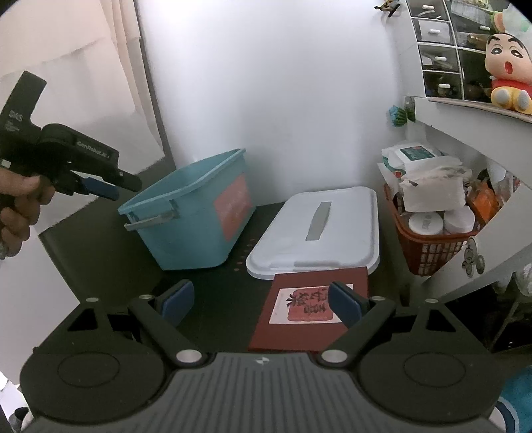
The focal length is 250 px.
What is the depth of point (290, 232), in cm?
41.9
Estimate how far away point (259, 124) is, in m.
0.549
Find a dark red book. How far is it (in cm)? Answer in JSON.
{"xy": [309, 320], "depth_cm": 21.4}
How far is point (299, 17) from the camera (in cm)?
39.2
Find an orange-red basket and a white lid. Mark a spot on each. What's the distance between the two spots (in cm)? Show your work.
Orange-red basket: at (432, 246), depth ≈ 27.1 cm
White lid: at (323, 230), depth ≈ 39.4 cm
Gap in the image plane ≈ 12.9 cm
Depth gap = 39.4 - 27.1 = 12.3 cm
Distance = √(gap in the image plane² + depth gap²) = √(12.9² + 12.3²) = 17.8 cm
